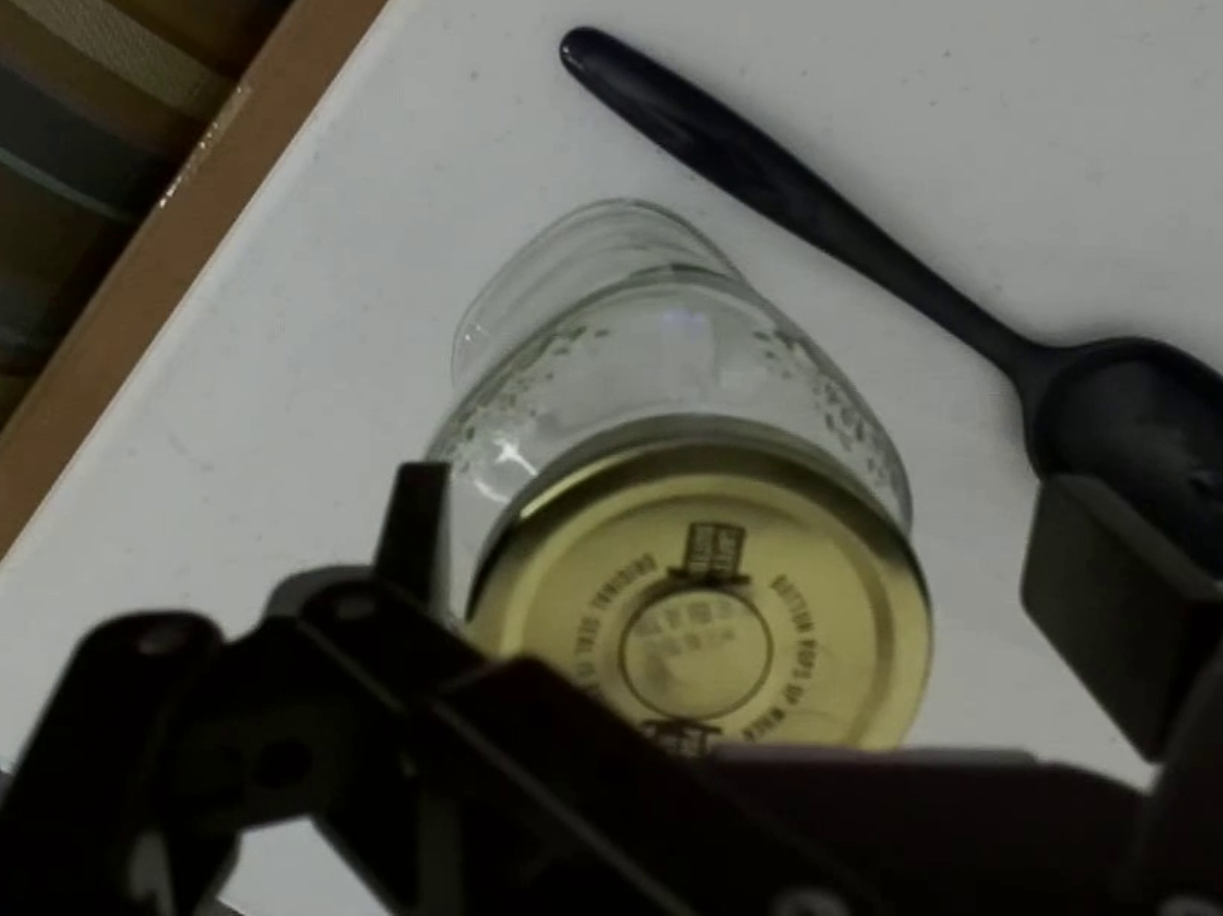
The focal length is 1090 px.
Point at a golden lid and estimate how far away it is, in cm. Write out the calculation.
Position in the image: (703, 576)
Edge pixels: (506, 522), (928, 662)
Apparent size = √((928 - 506)² + (662 - 522)²) = 445 px
Real size ≈ 6.0 cm
Distance = focal length · real size / apparent size = 1090 · 6.0 / 445 = 14.7 cm
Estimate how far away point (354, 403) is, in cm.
32.5
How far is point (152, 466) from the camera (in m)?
0.333
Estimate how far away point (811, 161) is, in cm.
30.4
